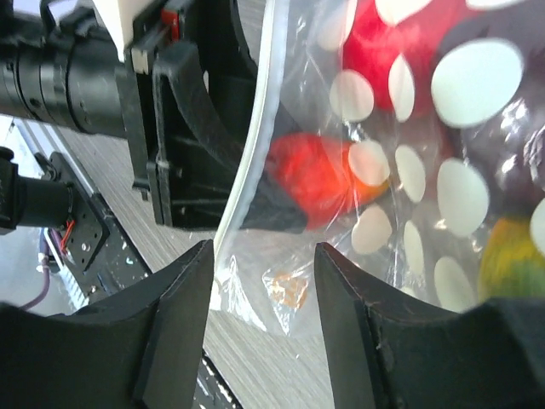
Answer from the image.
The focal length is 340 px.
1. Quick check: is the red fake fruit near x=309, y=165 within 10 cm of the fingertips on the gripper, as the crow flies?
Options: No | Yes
Yes
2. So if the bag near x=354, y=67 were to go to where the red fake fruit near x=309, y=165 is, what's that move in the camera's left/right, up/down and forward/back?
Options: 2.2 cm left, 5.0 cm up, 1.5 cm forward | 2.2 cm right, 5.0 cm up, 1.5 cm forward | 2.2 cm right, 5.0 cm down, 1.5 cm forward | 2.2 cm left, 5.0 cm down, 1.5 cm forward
2.2 cm left, 5.0 cm down, 1.5 cm forward
